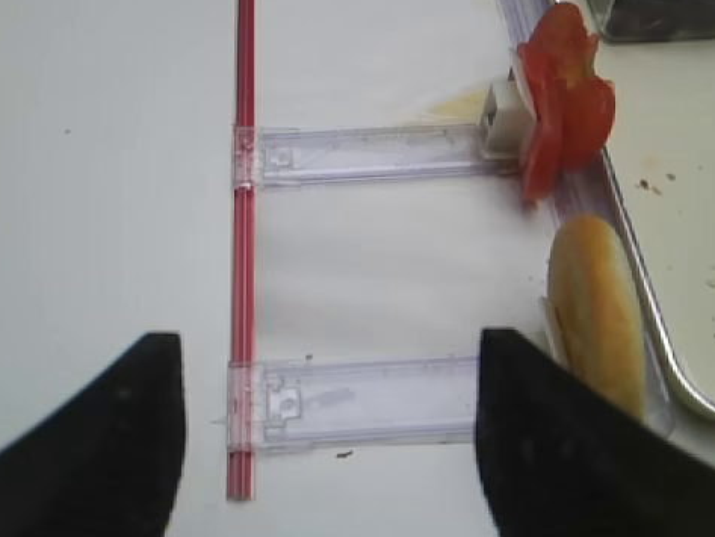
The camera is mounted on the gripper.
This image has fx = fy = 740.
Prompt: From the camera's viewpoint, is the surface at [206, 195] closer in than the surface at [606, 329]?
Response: no

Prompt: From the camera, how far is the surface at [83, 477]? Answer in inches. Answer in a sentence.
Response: The camera is 3.0 inches from the surface at [83, 477].

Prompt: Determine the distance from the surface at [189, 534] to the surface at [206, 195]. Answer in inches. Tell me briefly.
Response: Best guess: 6.3 inches.

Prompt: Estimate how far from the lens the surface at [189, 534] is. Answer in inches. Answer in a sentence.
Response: It's about 11.8 inches away.

